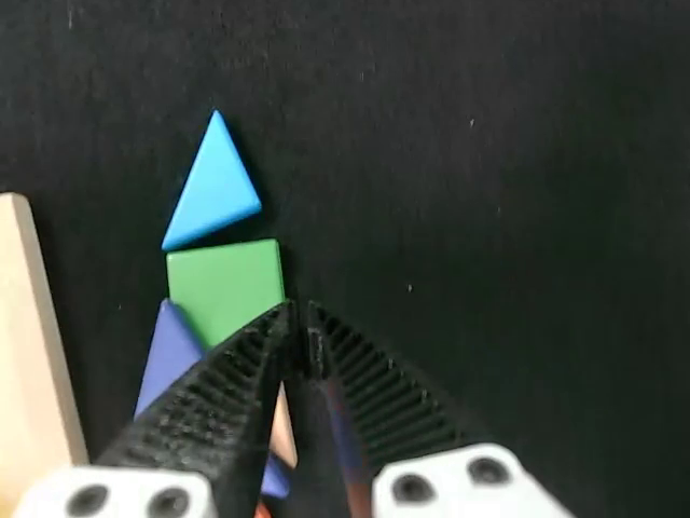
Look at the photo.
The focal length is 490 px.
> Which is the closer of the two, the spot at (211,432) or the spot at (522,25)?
the spot at (211,432)
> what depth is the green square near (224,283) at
~6.3 in
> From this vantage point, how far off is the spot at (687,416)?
~6.2 in
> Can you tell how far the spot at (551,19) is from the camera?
~6.7 in
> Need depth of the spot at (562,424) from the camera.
~6.2 in
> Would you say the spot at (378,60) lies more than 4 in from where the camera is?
yes
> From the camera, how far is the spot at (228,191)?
~6.3 in
